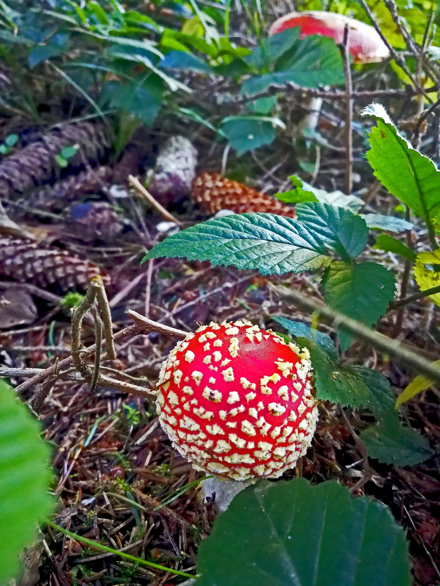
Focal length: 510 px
> How far is the pine cone located at (x=234, y=197) from the green stem located at (x=117, y=552)? [mm] Format: JSON
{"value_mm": 247}
> I need to know which of the green stem located at (x=117, y=552) and the pine cone located at (x=234, y=197) is farther from the camera. Format: JSON
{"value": "pine cone"}
